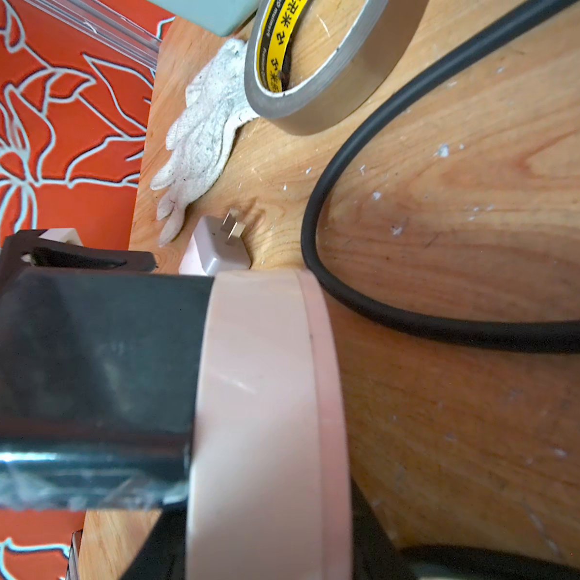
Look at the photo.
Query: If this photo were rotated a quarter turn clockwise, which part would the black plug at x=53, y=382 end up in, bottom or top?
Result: top
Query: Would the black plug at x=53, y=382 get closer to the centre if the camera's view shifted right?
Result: no
